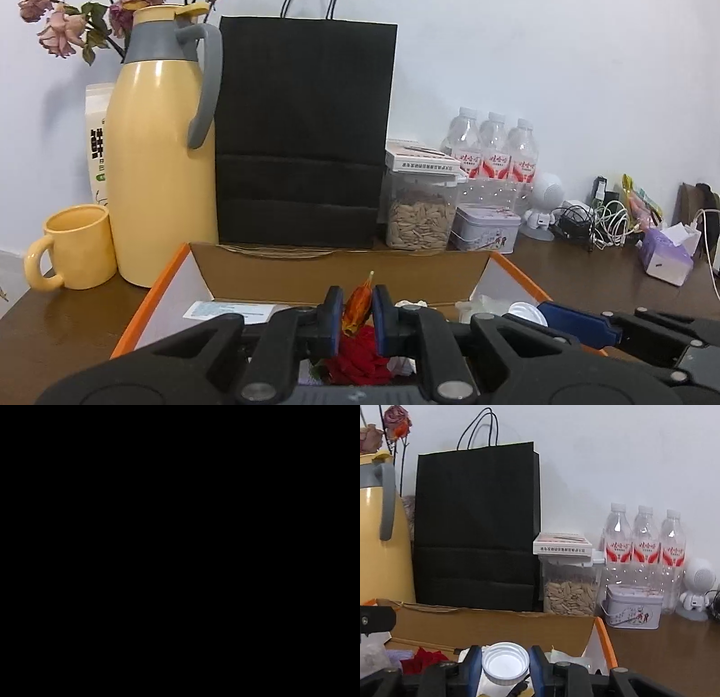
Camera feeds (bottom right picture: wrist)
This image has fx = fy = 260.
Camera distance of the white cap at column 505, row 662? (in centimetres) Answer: I'd estimate 12.6 centimetres.
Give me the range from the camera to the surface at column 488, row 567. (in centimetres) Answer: That's 49.7 centimetres.
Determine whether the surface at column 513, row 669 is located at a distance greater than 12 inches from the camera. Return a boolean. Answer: False
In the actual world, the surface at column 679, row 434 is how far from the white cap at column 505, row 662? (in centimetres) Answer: Best guess: 63.8 centimetres.
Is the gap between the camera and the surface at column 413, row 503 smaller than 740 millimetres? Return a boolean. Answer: True
